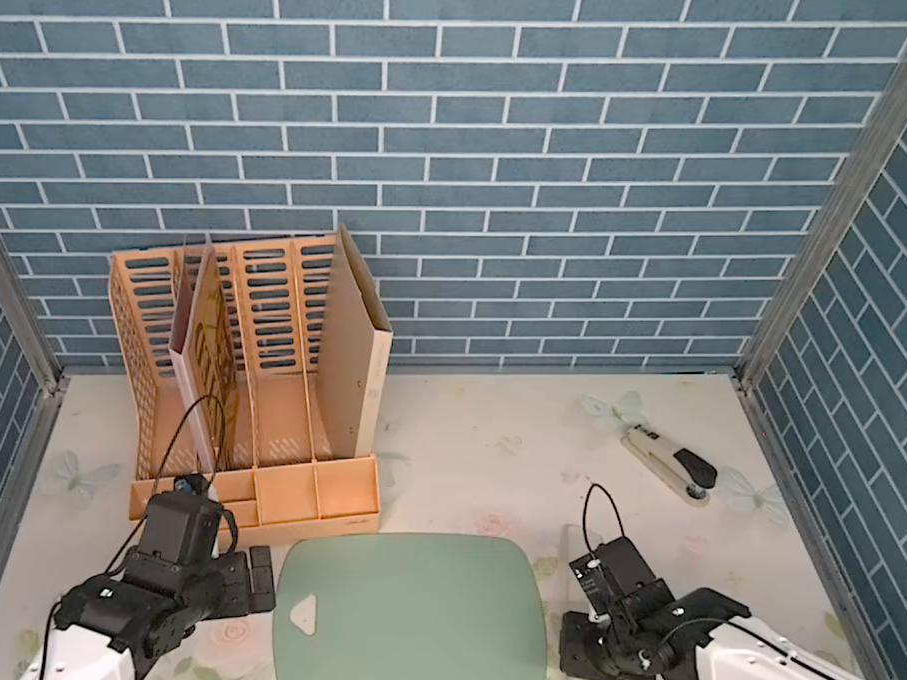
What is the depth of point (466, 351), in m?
1.256
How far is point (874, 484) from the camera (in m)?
0.978
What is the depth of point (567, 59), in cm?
88.2
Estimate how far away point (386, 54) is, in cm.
87.4
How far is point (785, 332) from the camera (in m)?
1.180
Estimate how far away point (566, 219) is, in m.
1.050
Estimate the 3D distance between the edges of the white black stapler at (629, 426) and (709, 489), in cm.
14.7
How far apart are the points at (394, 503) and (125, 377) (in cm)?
41.6
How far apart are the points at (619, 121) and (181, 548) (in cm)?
75.9
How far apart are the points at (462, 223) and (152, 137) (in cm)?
43.3
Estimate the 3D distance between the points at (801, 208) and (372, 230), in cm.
61.0
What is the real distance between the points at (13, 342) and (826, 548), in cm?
128.0
